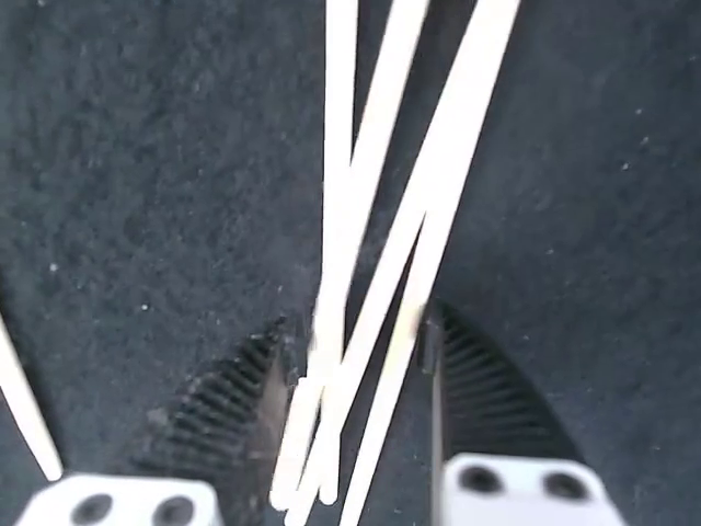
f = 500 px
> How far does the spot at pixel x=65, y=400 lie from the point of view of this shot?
0.145 m
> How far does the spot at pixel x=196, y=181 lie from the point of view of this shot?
0.118 m
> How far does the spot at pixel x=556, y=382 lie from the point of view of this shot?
0.142 m
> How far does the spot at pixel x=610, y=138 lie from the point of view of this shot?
0.114 m
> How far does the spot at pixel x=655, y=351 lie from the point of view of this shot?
0.138 m
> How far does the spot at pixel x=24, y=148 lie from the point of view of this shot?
0.115 m
